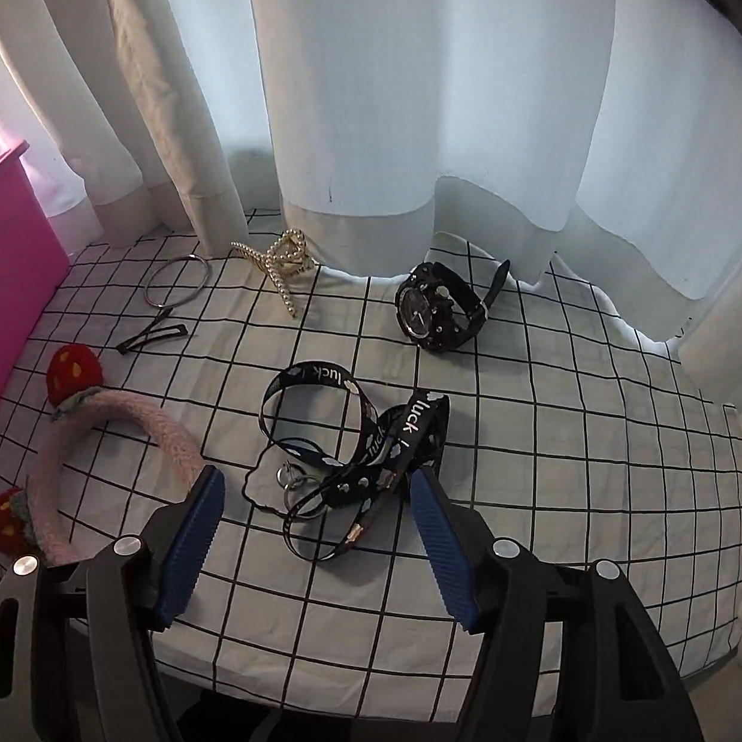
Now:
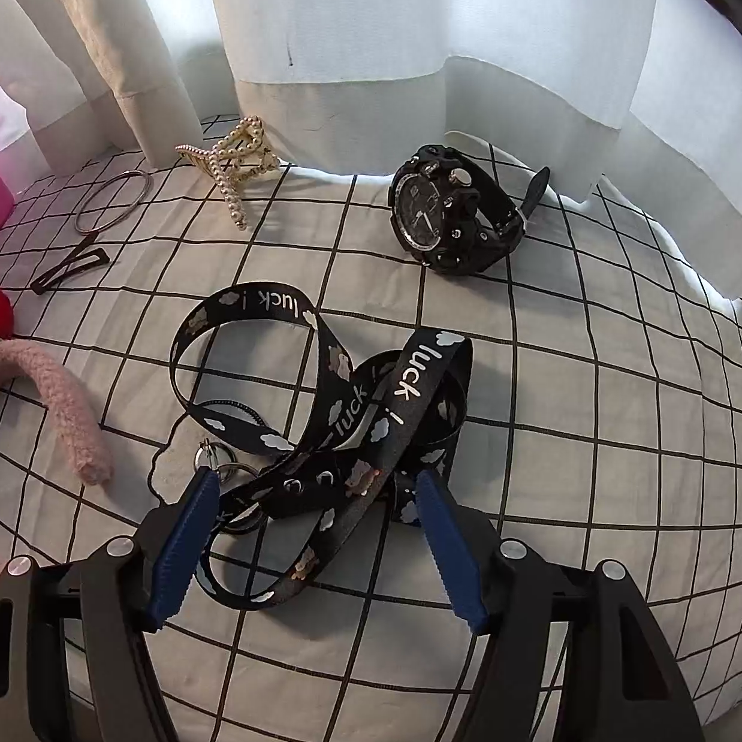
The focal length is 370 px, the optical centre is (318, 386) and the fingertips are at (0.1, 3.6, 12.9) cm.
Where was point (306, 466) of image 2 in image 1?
[351, 475]
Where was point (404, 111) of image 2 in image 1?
[406, 233]
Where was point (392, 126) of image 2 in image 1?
[397, 245]
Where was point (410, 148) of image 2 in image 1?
[408, 258]
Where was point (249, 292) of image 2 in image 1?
[307, 367]
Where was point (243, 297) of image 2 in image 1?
[303, 370]
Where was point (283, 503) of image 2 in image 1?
[337, 498]
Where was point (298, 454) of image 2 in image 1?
[347, 468]
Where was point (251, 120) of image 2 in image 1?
[296, 233]
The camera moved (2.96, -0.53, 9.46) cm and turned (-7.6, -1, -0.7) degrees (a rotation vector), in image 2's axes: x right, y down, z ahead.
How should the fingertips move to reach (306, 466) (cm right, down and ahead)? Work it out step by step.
Match in image 1: (351, 475)
Lens distortion: small
With the camera's turn undone = (351, 475) rotated by (7.6, 1, 0.7) degrees = (356, 425)
Parallax in x = 356 - 306 = 50 px
Pixels from centre = 356 - 318 = 38 px
Depth = (focal length × move right - pixels from centre × move ahead) / parallax = (370 × 2.96 - 38 × 9.46) / 50 = (1095.2 - 359.48) / 50 = 735.72 / 50 = 14.7 cm
Right of the camera = (x - centre x) × depth / focal length = (306 - 318) × 14.7 / 370 = -0.5 cm
Down from the camera = (y - centre y) × depth / focal length = (466 - 386) × 14.7 / 370 = 3.2 cm
From the fingertips = (right, down, depth) - fingertips = (-0.5, 3.2, 14.7) - (0.1, 3.6, 12.9) = (-0.6, -0.4, 1.8) cm
Between the fingers? no
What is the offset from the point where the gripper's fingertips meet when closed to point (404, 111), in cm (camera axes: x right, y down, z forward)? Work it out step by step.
Match in image 1: (406, 233)
Lens distortion: too large to triangulate
Estimated depth ≈ 16.0 cm
Right of the camera ≈ 4.8 cm
Down from the camera ≈ -15.4 cm
From the fingertips = (right, down, depth) - fingertips = (4.8, -15.4, 16.0) - (0.1, 3.6, 12.9) = (4.7, -19.0, 3.1) cm
Between the fingers? no
